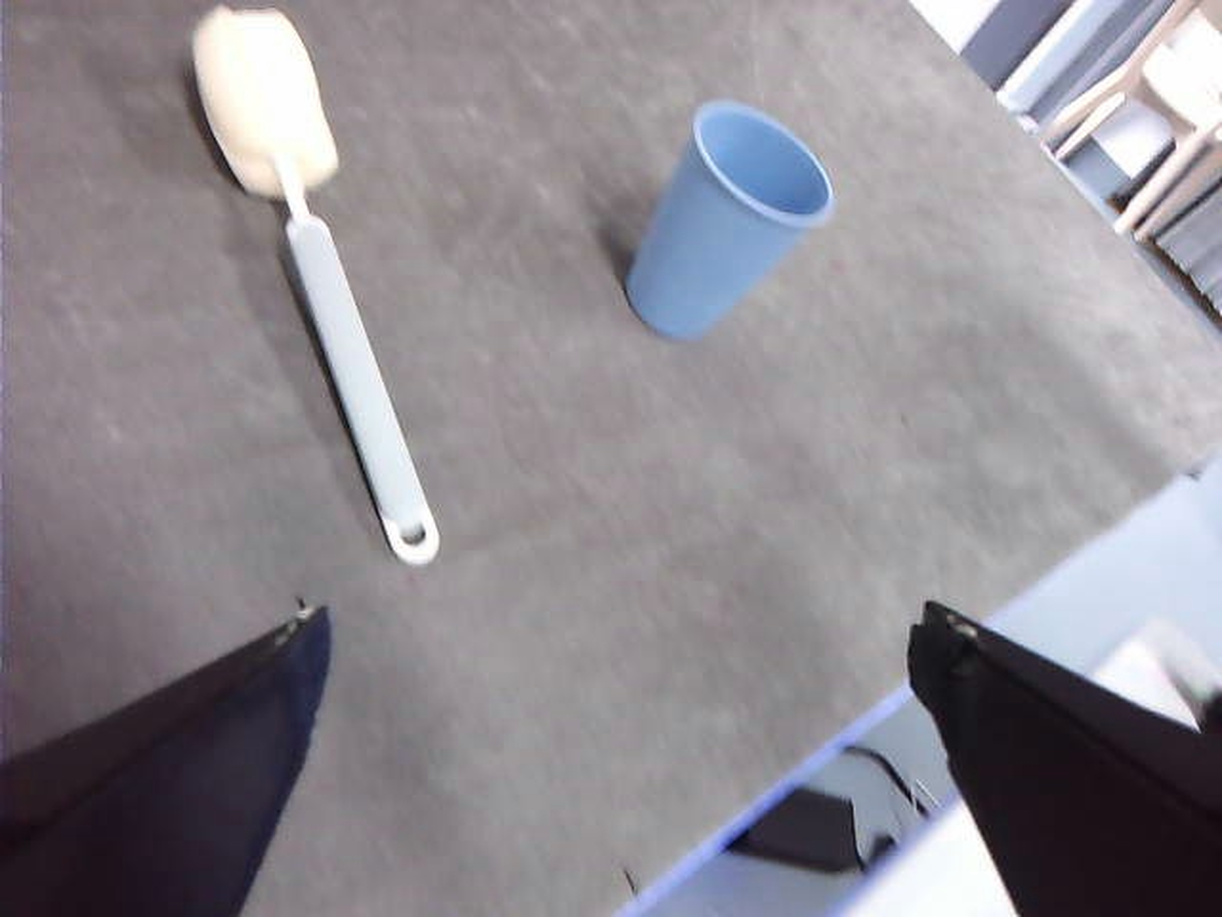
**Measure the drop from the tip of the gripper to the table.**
The drop is 207 millimeters.

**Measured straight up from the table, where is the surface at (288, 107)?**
It's 48 millimeters up.

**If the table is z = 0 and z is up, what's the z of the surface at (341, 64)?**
It's 0 millimeters up.

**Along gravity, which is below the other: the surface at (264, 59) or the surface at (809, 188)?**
The surface at (264, 59) is lower.

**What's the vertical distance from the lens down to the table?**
The camera is at 318 millimeters.

